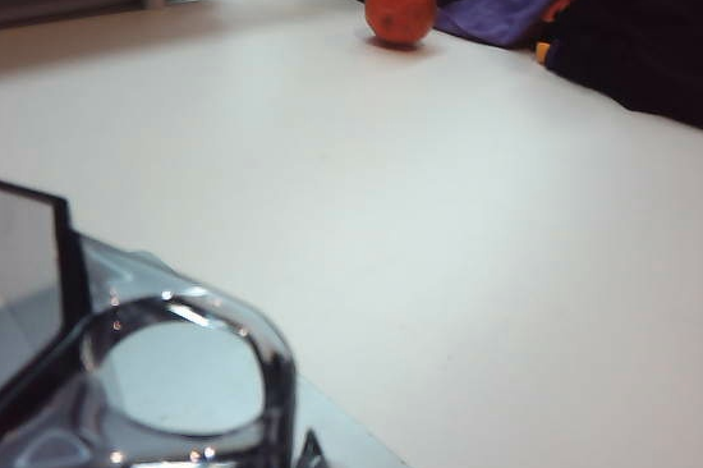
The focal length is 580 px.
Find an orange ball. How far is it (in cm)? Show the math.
Location: (399, 7)
Edge pixels: (364, 9), (436, 9)
Apparent span = 436 - 364 = 72 px
True span: about 7.5 cm
Distance = focal length * true span / apparent span = 580 * 7.5 / 72 = 60.4 cm
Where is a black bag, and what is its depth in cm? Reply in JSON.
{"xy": [657, 55], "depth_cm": 56.2}
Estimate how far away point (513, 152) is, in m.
0.45
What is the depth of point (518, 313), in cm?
29.1
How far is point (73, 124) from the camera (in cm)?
39.4
